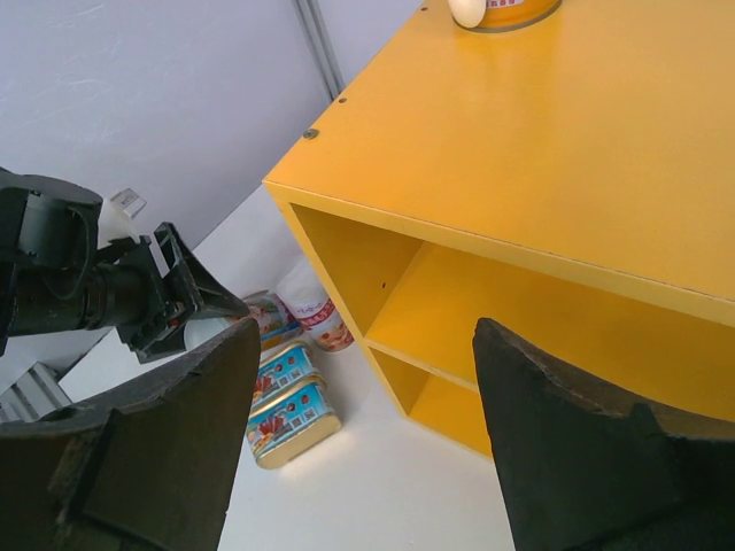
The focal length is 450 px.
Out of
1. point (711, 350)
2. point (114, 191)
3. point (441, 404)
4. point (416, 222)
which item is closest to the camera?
point (416, 222)

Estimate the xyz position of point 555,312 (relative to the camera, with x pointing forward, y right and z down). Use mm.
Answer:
(316, 130, 27)

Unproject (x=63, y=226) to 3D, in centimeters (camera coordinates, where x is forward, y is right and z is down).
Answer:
(32.5, -22.5, -3.6)

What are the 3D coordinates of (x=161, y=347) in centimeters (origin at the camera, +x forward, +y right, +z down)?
(45.4, -21.3, 7.3)

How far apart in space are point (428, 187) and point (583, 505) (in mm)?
141

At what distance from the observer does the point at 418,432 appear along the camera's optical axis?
1.574 feet

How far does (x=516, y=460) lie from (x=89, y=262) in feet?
1.16

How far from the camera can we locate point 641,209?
159mm

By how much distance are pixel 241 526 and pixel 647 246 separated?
478mm

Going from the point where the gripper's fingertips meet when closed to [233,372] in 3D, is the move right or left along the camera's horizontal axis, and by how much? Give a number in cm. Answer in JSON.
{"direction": "left", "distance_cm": 3.4}

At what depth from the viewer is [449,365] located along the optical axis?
31.3 cm

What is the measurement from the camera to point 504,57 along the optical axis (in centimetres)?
23.6

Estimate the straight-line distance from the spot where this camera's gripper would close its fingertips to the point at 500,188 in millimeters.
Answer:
82

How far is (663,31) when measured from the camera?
0.707ft

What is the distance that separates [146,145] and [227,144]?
0.481 feet

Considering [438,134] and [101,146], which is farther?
[101,146]

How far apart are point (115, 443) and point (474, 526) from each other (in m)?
0.43

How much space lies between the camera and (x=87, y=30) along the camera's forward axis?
583mm

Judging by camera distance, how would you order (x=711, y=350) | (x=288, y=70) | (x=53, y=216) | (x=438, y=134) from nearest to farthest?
(x=438, y=134) < (x=711, y=350) < (x=53, y=216) < (x=288, y=70)

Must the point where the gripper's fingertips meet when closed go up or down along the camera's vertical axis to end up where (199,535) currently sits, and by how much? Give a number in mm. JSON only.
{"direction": "down", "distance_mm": 39}

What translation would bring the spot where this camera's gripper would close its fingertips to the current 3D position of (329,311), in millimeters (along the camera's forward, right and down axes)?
(349, -45, 23)

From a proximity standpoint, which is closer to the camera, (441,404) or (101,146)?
(441,404)

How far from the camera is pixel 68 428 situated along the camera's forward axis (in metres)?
0.06

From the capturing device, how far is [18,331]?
32.8cm

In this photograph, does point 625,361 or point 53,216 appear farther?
point 53,216

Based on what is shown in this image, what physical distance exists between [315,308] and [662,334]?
1.044ft

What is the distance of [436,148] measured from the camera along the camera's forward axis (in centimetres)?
20.6
